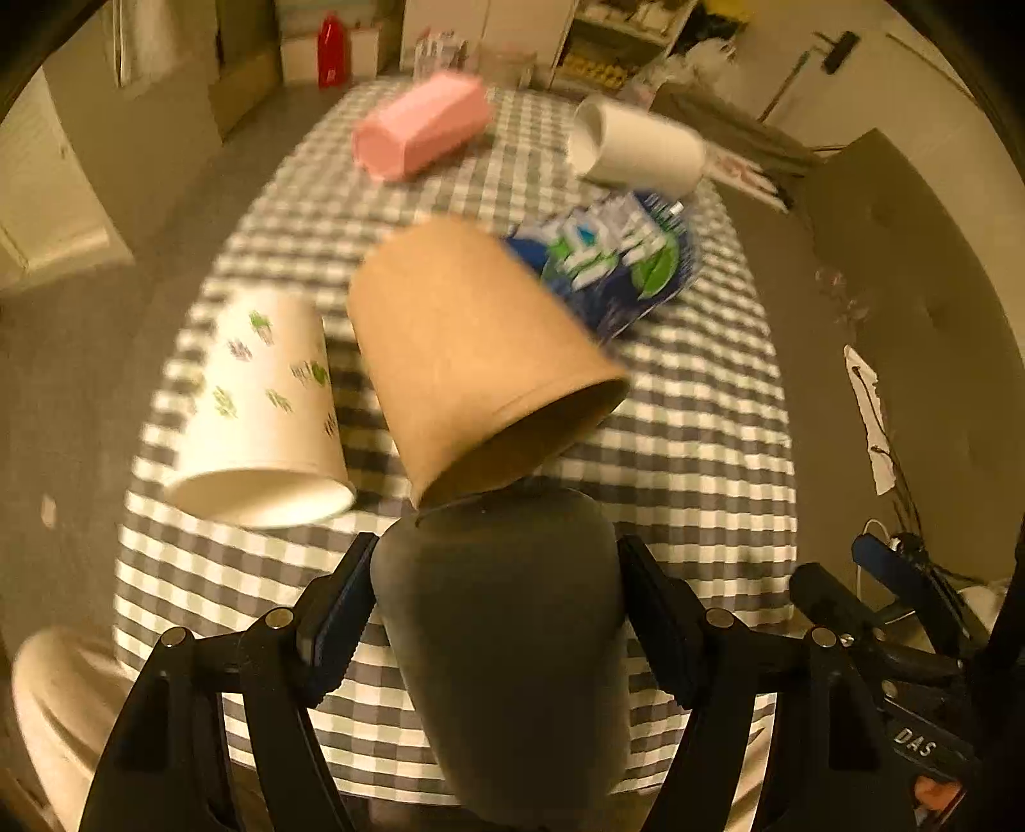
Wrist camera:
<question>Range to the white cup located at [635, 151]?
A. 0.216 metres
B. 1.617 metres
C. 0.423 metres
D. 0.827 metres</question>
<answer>A. 0.216 metres</answer>
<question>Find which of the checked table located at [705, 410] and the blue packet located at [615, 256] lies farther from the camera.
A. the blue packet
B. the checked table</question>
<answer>B. the checked table</answer>
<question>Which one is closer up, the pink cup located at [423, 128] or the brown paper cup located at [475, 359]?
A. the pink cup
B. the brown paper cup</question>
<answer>B. the brown paper cup</answer>
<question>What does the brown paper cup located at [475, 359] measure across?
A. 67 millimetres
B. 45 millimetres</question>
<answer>A. 67 millimetres</answer>
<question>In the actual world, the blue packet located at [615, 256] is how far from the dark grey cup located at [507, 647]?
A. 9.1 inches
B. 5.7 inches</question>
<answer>B. 5.7 inches</answer>
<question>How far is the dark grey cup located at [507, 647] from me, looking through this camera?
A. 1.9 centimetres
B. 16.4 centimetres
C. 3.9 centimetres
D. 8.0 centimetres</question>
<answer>D. 8.0 centimetres</answer>
